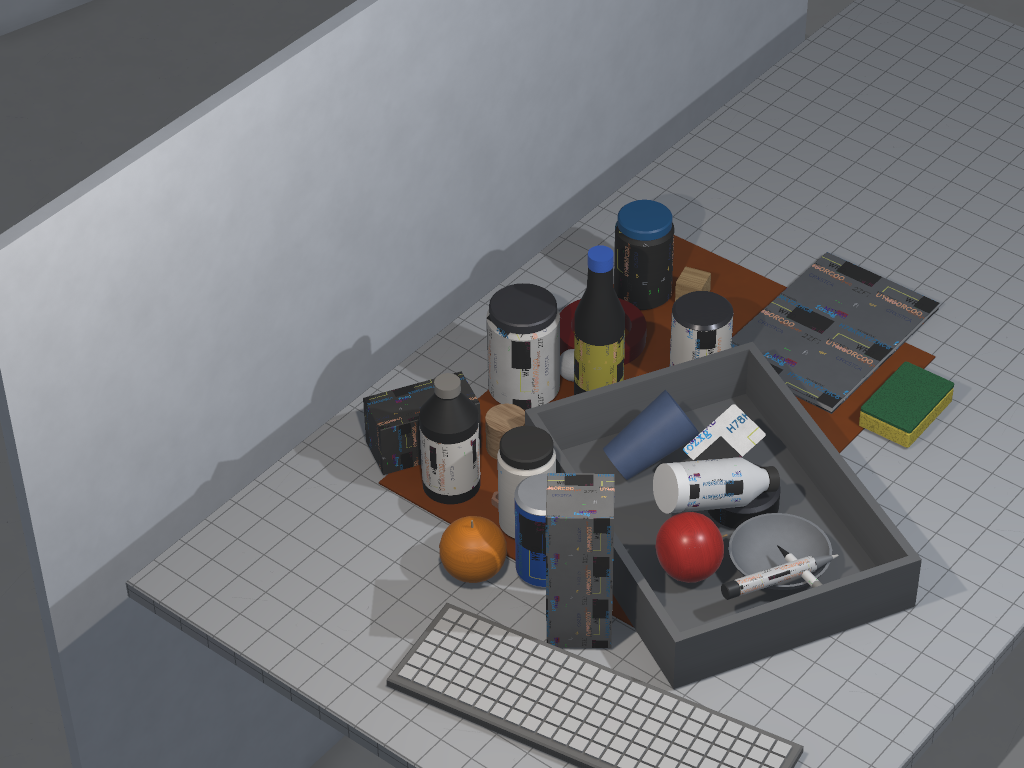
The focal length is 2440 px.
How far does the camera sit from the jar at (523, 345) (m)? 2.90 m
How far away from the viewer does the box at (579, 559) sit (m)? 2.59 m
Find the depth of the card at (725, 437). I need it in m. 2.84 m
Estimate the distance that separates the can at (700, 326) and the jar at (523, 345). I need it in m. 0.21 m
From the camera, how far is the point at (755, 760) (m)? 2.55 m
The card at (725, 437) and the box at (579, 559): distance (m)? 0.33 m
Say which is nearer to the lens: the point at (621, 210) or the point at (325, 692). The point at (325, 692)
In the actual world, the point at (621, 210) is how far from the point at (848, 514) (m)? 0.51 m
